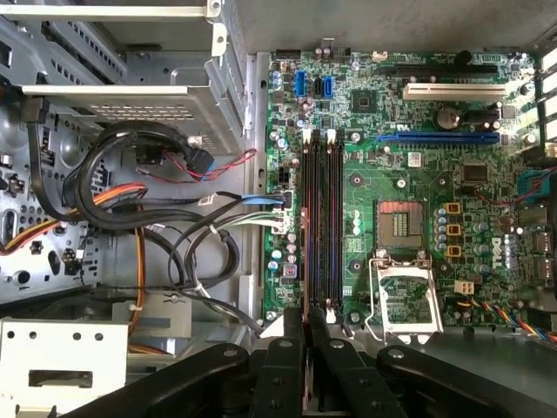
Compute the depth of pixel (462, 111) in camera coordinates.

approximately 305 millimeters

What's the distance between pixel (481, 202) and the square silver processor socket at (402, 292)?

approximately 106 millimeters

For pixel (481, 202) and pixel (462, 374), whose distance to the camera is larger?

pixel (481, 202)

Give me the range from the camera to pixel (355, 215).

approximately 299 millimeters

